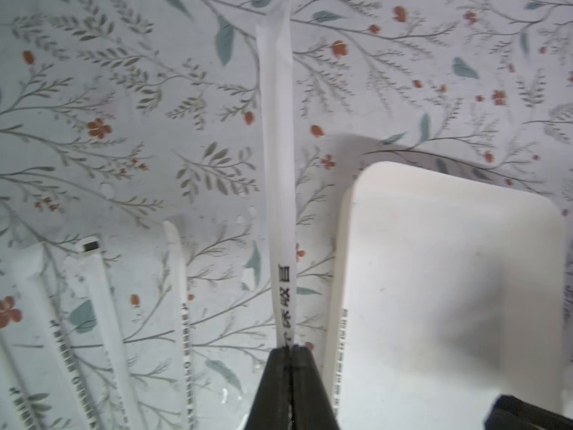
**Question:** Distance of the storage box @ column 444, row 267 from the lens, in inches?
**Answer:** 8.3 inches

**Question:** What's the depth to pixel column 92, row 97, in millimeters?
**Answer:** 189 millimeters

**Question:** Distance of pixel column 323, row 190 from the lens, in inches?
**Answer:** 8.3 inches

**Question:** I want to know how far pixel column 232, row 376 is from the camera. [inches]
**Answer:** 7.4 inches

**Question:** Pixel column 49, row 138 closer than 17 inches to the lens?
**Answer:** yes

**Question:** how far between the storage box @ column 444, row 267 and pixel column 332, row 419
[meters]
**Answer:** 0.193 meters

